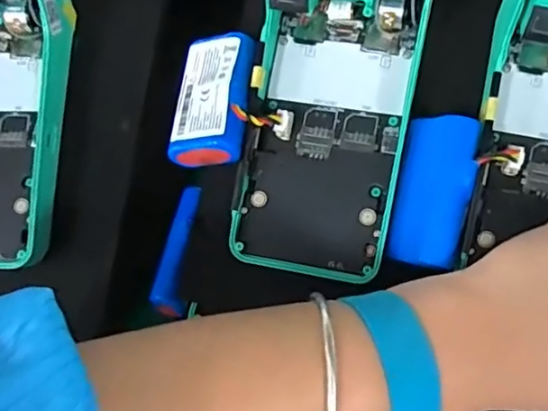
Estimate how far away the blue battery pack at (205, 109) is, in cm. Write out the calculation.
Opposite edges: (224, 34), (203, 167)
Actual size: about 6.5 cm
Size in pixels = sqrt((224 - 203)^2 + (167 - 34)^2) = 135 px
Focal length: about 580 px
Distance from the camera = focal length * actual size / size in pixels = 580 * 6.5 / 135 = 27.9 cm
